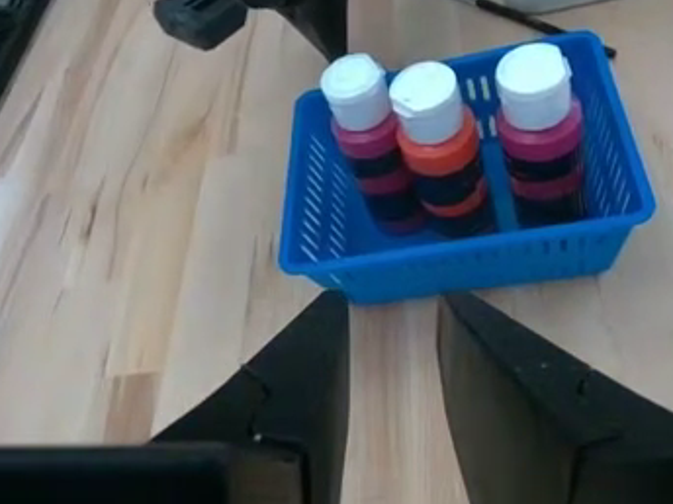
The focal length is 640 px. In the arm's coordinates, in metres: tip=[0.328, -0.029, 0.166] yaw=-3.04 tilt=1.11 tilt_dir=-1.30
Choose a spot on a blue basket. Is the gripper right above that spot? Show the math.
Blue basket: at (384, 268)
Where the gripper would land: below the picture
Offset right in the picture ≈ -0.033 m
Offset up in the picture ≈ 0.102 m
Picture right, in the arm's axes = (cos(yaw), sin(yaw)) = (cos(-3.04), sin(-3.04)) = (-0.995, -0.101)
Picture up, in the arm's axes = (-sin(yaw), cos(yaw)) = (0.101, -0.995)
Move = offset right × picture right + offset up × picture up = -0.033 × (-0.995, -0.101) + 0.102 × (0.101, -0.995) = (0.043, -0.098) m
Target = tip + move = (0.328, -0.029) + (0.043, -0.098) = (0.371, -0.127) m
Length of the move = √(0.043² + (-0.098)²) = 0.107 m
Lined up (within 0.02 m)? 0.107 ≥ 0.02, so no
